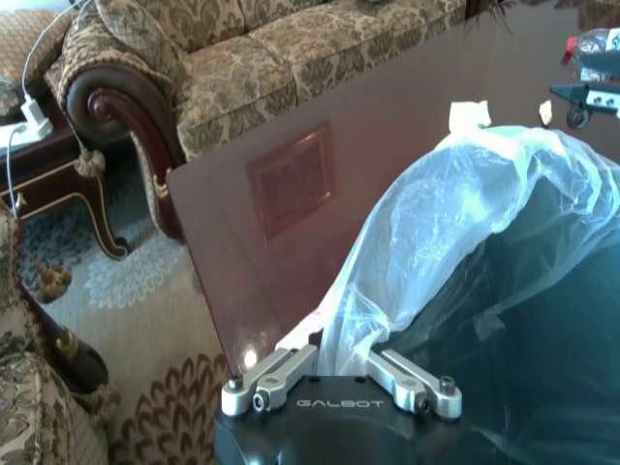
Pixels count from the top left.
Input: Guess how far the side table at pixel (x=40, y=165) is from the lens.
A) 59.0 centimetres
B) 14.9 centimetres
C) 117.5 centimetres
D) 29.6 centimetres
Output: C)
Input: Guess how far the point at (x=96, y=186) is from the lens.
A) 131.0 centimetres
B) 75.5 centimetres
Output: A)
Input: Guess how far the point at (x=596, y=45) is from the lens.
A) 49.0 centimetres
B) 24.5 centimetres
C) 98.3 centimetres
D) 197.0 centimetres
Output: C)
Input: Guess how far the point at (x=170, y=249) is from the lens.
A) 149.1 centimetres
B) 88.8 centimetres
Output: A)
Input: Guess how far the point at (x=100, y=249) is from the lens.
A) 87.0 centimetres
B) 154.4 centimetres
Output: B)
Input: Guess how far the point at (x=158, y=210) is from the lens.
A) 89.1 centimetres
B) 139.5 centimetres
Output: B)
